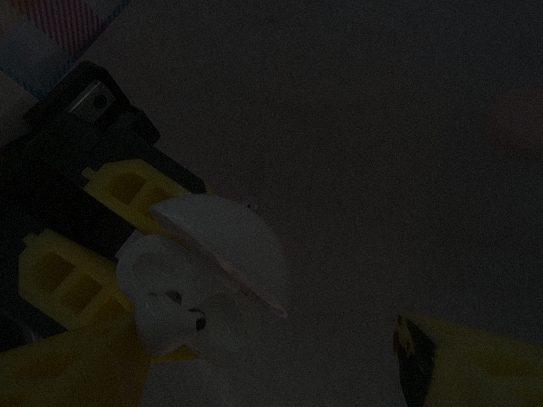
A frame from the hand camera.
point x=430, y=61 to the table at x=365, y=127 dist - 3.4 inches
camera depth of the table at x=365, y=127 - 12.1 inches
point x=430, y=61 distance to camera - 12.1 inches
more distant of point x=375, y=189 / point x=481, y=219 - point x=375, y=189
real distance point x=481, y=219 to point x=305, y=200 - 5.4 inches
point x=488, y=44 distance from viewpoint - 11.5 inches
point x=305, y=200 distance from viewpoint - 12.0 inches
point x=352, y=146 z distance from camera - 12.1 inches
